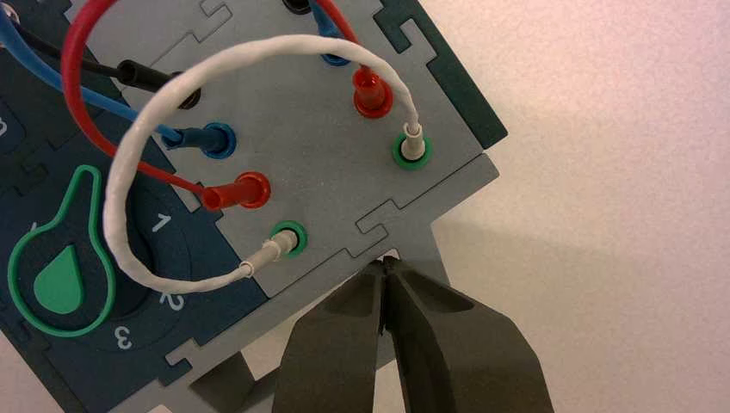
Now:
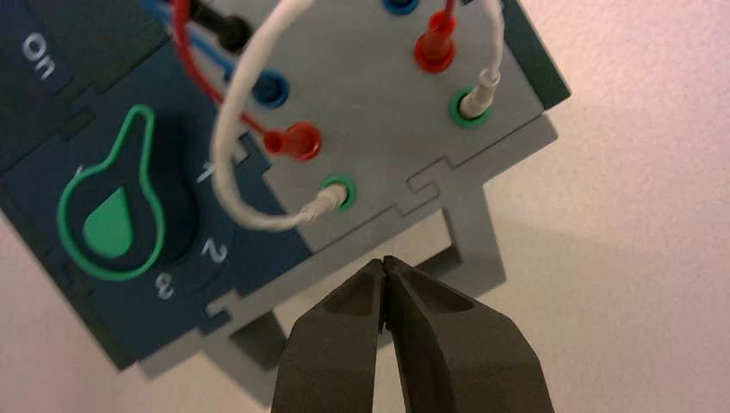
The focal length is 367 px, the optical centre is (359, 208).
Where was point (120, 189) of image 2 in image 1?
[69, 246]
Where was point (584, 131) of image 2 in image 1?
[540, 158]
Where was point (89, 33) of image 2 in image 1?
[42, 93]
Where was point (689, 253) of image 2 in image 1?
[651, 273]
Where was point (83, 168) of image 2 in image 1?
[37, 224]
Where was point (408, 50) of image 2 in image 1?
[348, 99]
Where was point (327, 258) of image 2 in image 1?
[285, 301]
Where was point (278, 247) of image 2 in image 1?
[234, 293]
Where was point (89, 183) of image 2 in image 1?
[39, 241]
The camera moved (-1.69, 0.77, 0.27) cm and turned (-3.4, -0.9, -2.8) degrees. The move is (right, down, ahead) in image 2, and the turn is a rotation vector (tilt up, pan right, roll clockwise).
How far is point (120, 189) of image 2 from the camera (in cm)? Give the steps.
Same point in image 1: (69, 246)
Lens distortion: small
Corrected for the turn = (69, 246) rotated by (3.4, 0.9, 2.8) degrees = (78, 210)
Shift in x = 78 - 120 = -42 px
Pixels from centre = 78 - 359 = -281 px
Depth = (focal length * move right - pixels from centre * move ahead) / shift = (367 * (-1.69) - (-281) * 0.27) / (-42) = (-620.23 - (-75.87)) / (-42) = -544.36 / (-42) = 13.0 cm
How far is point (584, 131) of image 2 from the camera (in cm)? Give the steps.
Same point in image 1: (540, 158)
Lens distortion: small
Corrected for the turn = (540, 158) rotated by (3.4, 0.9, 2.8) degrees = (552, 144)
Shift in x = 552 - 584 = -32 px
Pixels from centre = 552 - 359 = 193 px
Depth = (focal length * move right - pixels from centre * move ahead) / shift = (367 * (-1.69) - 193 * 0.27) / (-32) = (-620.23 - 52.11) / (-32) = -672.34 / (-32) = 21.0 cm
